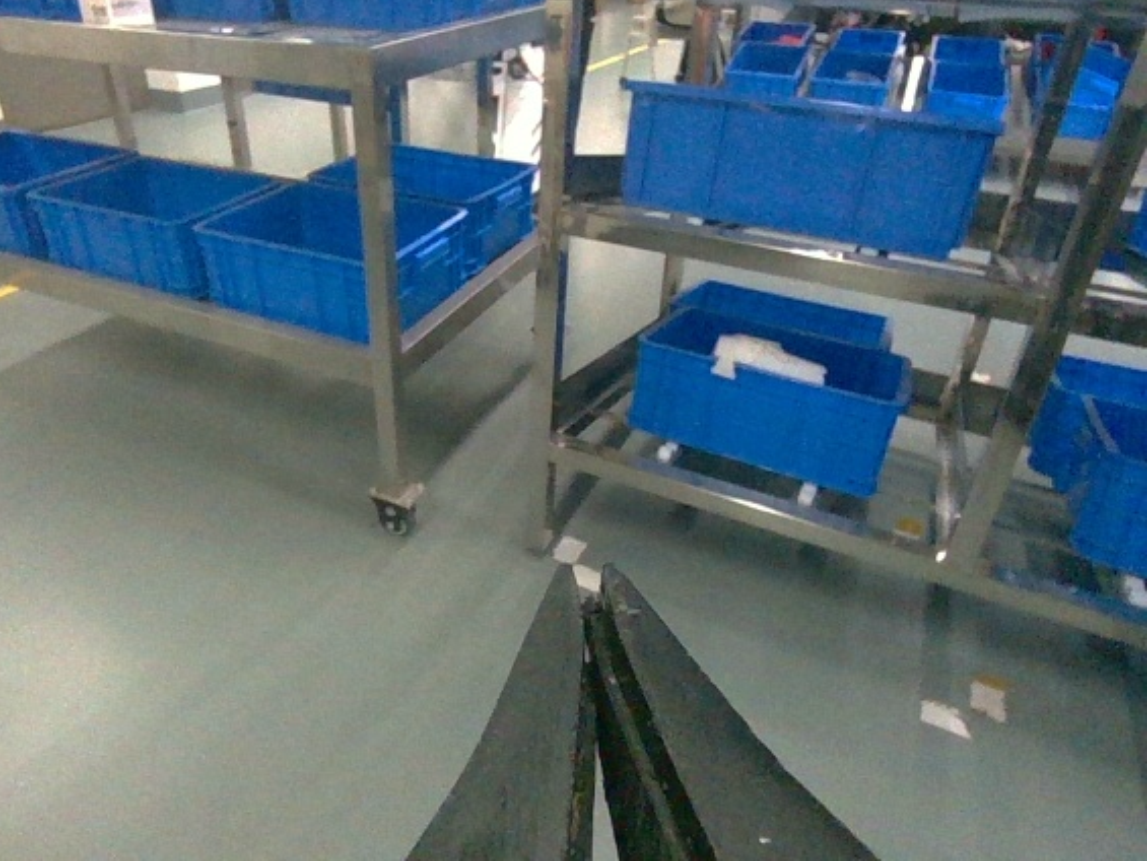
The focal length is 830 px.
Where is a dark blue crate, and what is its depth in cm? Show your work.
Position in the image: (811, 433)
Edge pixels: (640, 362), (891, 429)
Apparent size = √((891 − 640)² + (429 − 362)²) = 260 px
True size ≈ 40.2 cm
Depth = focal length × true size / apparent size = 830 × 40.2 / 260 = 128.3 cm
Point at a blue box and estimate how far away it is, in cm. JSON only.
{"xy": [453, 179], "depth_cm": 195.4}
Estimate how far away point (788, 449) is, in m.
1.32
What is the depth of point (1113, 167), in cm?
86.9
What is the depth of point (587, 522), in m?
1.65
